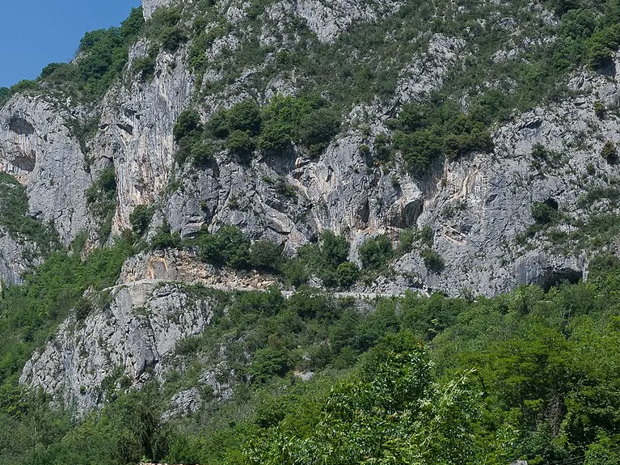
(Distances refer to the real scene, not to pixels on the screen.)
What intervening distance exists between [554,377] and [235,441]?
1540 centimetres

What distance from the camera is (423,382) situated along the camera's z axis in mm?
31136

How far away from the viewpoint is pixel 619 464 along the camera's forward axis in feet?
228

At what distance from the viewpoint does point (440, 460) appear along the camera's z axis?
1112 inches

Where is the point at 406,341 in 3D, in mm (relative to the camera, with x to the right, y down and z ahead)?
(2074, 2355, 34577)

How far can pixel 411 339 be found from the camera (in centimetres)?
3964

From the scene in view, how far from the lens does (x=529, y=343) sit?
76.7 metres

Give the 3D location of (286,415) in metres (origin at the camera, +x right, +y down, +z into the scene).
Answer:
(-0.96, 7.50, 65.77)

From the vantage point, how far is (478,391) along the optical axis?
1161 inches

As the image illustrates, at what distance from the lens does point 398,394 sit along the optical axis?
3101 cm

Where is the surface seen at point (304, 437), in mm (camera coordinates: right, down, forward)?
(-107, 3893, 30382)

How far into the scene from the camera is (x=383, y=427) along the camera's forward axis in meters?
29.0

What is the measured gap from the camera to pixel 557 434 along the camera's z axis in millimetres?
72929
